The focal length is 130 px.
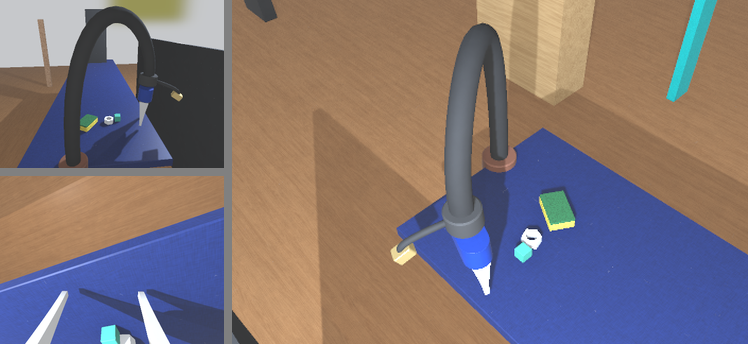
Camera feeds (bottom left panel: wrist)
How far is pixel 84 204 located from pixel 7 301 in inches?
27.48

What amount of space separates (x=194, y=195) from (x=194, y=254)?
78.8cm

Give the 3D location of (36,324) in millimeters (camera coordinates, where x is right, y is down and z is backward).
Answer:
(-145, 125, -238)

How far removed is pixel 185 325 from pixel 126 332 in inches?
4.23

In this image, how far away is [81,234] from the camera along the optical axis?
2.851ft

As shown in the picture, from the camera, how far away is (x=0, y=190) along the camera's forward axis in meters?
0.731

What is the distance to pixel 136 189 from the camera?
0.731 meters

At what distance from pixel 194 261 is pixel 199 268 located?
0.57 inches

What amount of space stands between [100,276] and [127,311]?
8.6 centimetres

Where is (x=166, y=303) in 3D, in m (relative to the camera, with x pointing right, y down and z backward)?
(0.086, 0.070, -0.204)

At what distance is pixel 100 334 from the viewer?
0.824 ft

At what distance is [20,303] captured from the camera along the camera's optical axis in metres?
0.208

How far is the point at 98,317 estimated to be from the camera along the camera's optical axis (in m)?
0.223

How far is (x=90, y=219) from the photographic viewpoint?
2.677 ft

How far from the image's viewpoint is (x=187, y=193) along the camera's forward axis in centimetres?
74.1

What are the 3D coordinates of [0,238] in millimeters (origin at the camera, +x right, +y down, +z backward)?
(-805, -153, -886)

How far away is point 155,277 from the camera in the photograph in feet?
0.580

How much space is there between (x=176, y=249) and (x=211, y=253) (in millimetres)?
44
